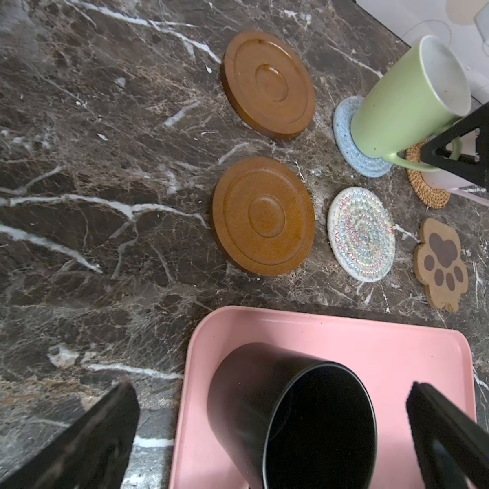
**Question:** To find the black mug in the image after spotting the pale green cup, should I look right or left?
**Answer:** Left

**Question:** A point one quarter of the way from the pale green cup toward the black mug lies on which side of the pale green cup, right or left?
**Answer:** Left

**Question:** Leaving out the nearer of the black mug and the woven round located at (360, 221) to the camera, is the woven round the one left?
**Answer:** Yes

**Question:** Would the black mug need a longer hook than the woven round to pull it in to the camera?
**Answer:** No

